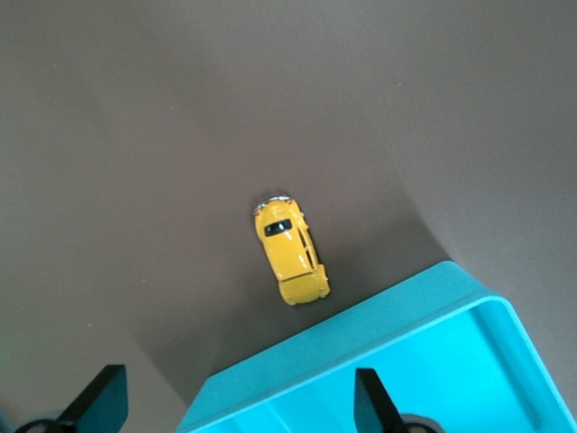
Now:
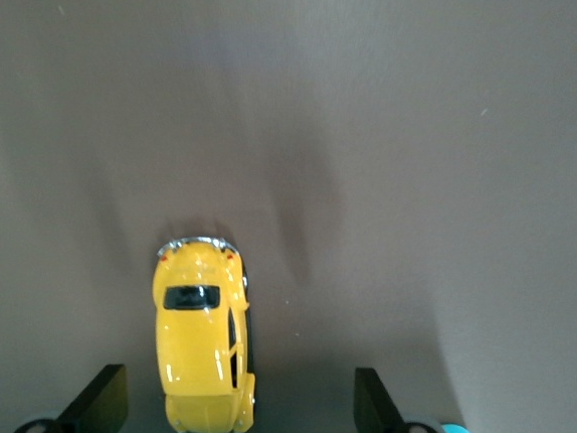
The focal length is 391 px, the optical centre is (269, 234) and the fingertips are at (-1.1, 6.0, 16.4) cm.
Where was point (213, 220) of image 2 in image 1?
[276, 187]
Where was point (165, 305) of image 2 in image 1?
[265, 235]
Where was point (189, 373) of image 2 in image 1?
[288, 268]
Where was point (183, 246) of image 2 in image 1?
[265, 205]
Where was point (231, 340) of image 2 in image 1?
[303, 244]
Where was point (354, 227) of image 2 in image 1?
[351, 167]
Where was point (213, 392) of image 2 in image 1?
[302, 272]
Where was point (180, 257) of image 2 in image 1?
[265, 211]
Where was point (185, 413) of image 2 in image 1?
[291, 290]
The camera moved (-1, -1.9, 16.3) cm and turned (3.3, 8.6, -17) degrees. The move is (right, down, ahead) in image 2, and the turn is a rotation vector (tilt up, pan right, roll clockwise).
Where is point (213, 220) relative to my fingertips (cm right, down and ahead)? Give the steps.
In image 1: (276, 187)
Lens distortion: small
Corrected for the turn = (276, 187) rotated by (-3.3, -8.6, 17) degrees = (228, 205)
Disparity in x = 228 - 213 = 15 px
Pixels from centre = 228 - 269 = -41 px
Depth = (focal length * move right - pixels from centre * move ahead) / disparity = (391 * (-1) - (-41) * 16.3) / 15 = (-391 - (-668.3)) / 15 = 277.3 / 15 = 18.5 cm
Right of the camera = (x - centre x) * depth / focal length = (213 - 269) * 18.5 / 391 = -2.6 cm
Down from the camera = (y - centre y) * depth / focal length = (220 - 234) * 18.5 / 391 = -0.7 cm
From the fingertips = (right, down, depth) - fingertips = (-2.6, -0.7, 18.5) - (-1.1, 6.0, 16.4) = (-1.5, -6.7, 2.1) cm
If I closed now, would that point be between the fingertips? no
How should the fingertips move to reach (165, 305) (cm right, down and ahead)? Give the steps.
In image 1: (265, 235)
Lens distortion: small
Corrected for the turn = (265, 235) rotated by (-3.3, -8.6, 17) degrees = (203, 247)
Disparity in y = 247 - 305 = -58 px
Pixels from centre = 247 - 234 = 13 px
Depth = (focal length * move down - pixels from centre * move ahead) / disparity = (391 * (-1.9) - 13 * 16.3) / (-58) = (-742.9 - 211.9) / (-58) = -954.8 / (-58) = 16.5 cm
Right of the camera = (x - centre x) * depth / focal length = (165 - 269) * 16.5 / 391 = -4.4 cm
Down from the camera = (y - centre y) * depth / focal length = (305 - 234) * 16.5 / 391 = 3.0 cm
From the fingertips = (right, down, depth) - fingertips = (-4.4, 3.0, 16.5) - (-1.1, 6.0, 16.4) = (-3.3, -3.0, 0.1) cm
If I closed now, would that point be between the fingertips? no
